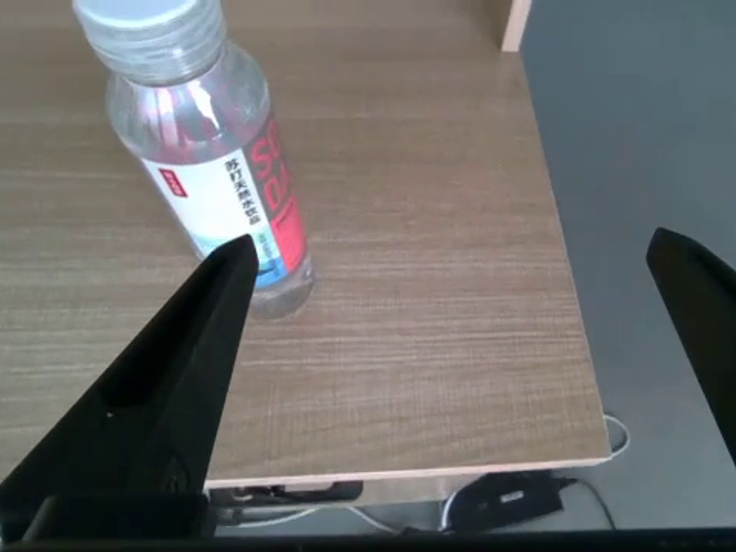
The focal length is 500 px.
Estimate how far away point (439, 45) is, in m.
0.434
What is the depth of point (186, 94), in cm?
16.1
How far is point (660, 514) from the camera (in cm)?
93.9
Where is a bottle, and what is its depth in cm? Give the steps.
Position in the image: (192, 121)
Edges: (146, 168), (276, 127)
Span in the image = sqrt((276 - 146)^2 + (168 - 127)^2) = 136 px
Real span ≈ 4.9 cm
Distance = focal length * real span / span in the image = 500 * 4.9 / 136 = 18.0 cm
